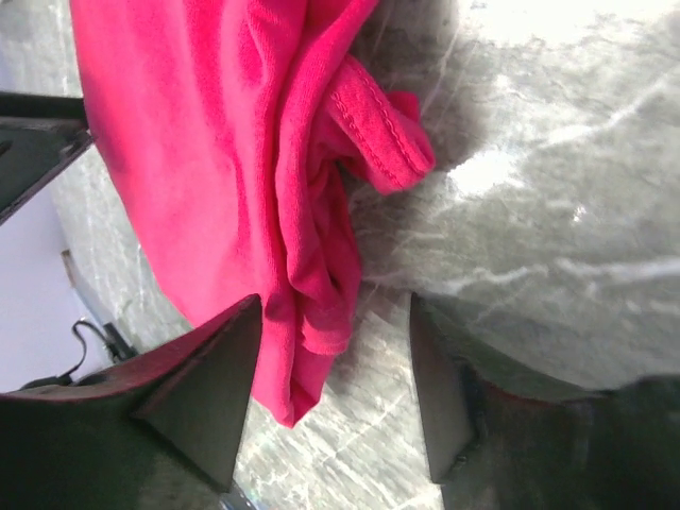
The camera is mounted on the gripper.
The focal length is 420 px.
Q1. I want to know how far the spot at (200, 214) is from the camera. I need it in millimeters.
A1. 174 millimeters

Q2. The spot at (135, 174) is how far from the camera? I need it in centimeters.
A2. 20.8 centimeters

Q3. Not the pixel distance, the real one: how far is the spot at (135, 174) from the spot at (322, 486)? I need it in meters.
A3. 0.219 meters

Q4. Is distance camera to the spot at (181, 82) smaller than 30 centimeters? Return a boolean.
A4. True

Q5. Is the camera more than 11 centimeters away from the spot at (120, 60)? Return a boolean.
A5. True

